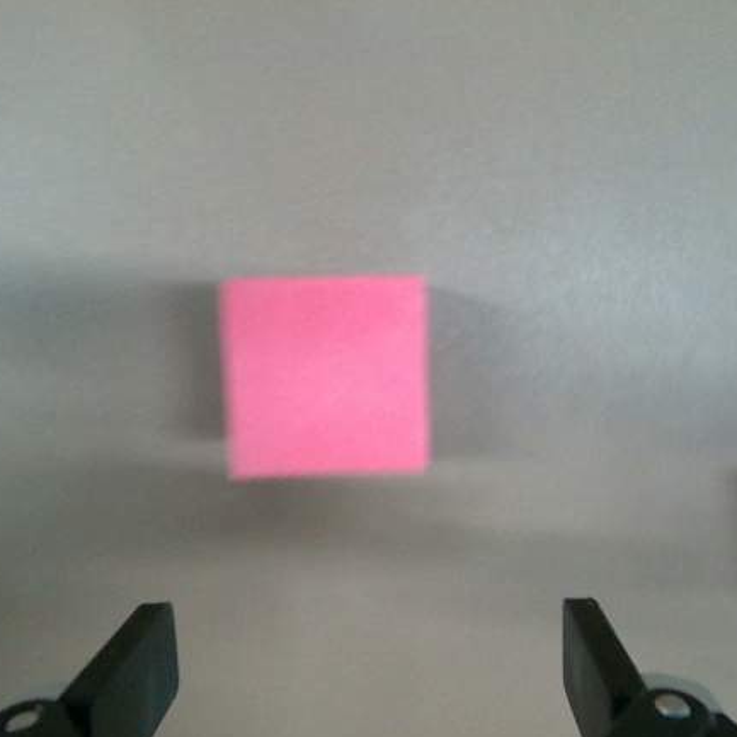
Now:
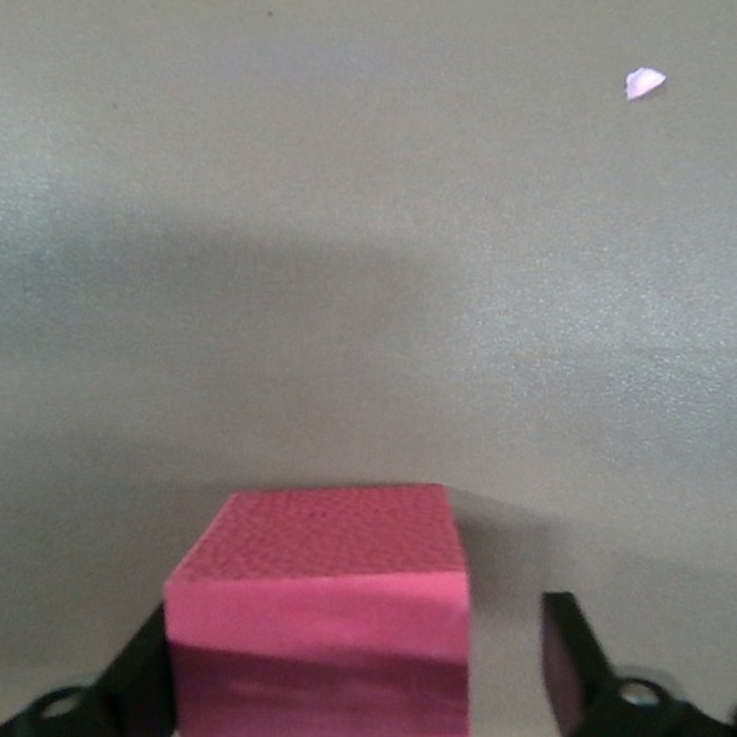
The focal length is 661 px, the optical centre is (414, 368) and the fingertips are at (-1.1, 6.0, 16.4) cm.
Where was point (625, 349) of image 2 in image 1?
[549, 167]
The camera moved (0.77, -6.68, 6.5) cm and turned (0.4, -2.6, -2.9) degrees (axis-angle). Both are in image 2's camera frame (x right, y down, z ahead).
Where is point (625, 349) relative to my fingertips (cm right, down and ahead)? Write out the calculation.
Match in image 1: (549, 167)
Lens distortion: small
With the camera's turn undone = (549, 167) rotated by (-0.4, 2.6, 2.9) degrees = (590, 178)
Parallax in y = 178 - 349 = -171 px
Pixels from centre = 178 - 368 = -190 px
Depth = (focal length * move down - pixels from centre * move ahead) / parallax = (661 * (-6.68) - (-190) * 6.5) / (-171) = (-4415.48 - (-1235)) / (-171) = -3180.48 / (-171) = 18.6 cm
Right of the camera = (x - centre x) * depth / focal length = (625 - 414) * 18.6 / 661 = 5.9 cm
Down from the camera = (y - centre y) * depth / focal length = (349 - 368) * 18.6 / 661 = -0.5 cm
Offset = (right, down, depth) - fingertips = (5.9, -0.5, 18.6) - (-1.1, 6.0, 16.4) = (7.0, -6.5, 2.2) cm
Between the fingers? no
